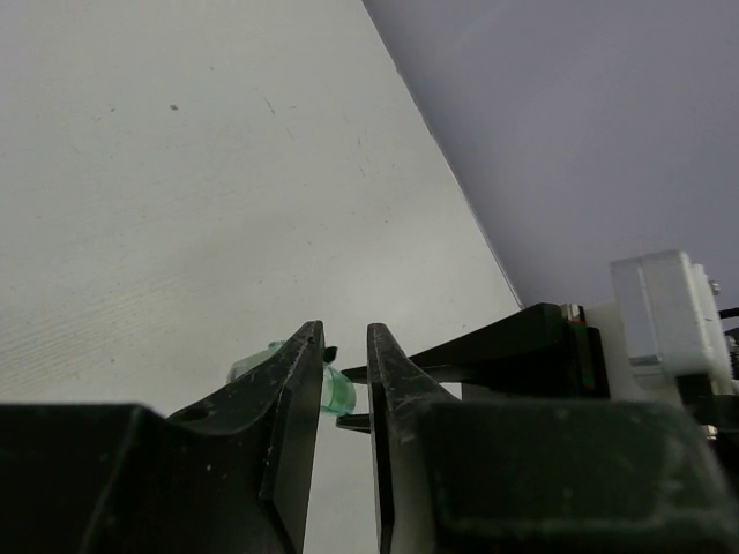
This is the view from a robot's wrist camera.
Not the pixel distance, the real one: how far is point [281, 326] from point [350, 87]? 351 millimeters
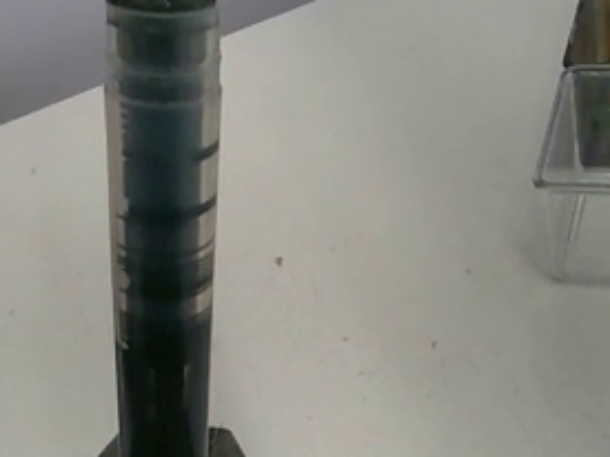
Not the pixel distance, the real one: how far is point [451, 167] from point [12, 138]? 337 millimeters
